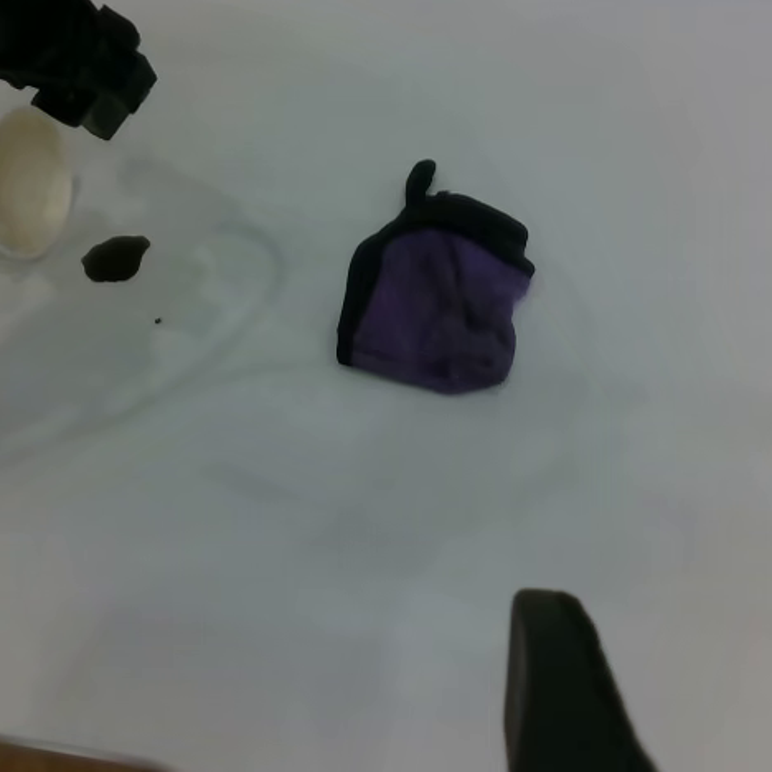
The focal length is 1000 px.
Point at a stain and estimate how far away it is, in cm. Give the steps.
Pixel: (112, 261)
Endpoints: (83, 258), (142, 258)
Apparent size = 142 - 83 = 59 px
Actual size ~ 3.7 cm
Depth = focal length * actual size / apparent size = 1000 * 3.7 / 59 = 62.7 cm
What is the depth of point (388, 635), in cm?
47.9
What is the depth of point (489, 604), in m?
0.485
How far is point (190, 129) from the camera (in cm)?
67.4
